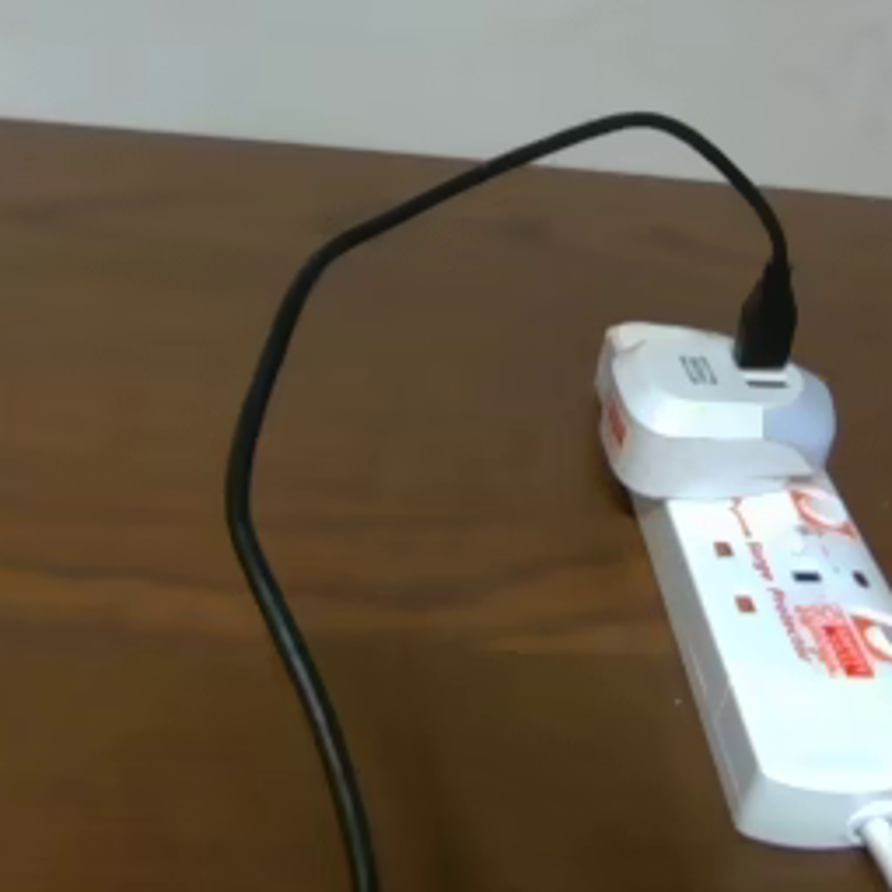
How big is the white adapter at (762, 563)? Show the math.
Actual size ≈ 16.0 cm
Opposite edges: (663, 326), (877, 836)
Apparent size = sqrt((877 - 663)^2 + (836 - 326)^2) = 553 px
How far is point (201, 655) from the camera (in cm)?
31.0
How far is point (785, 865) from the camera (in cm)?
27.5
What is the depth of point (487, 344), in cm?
46.4
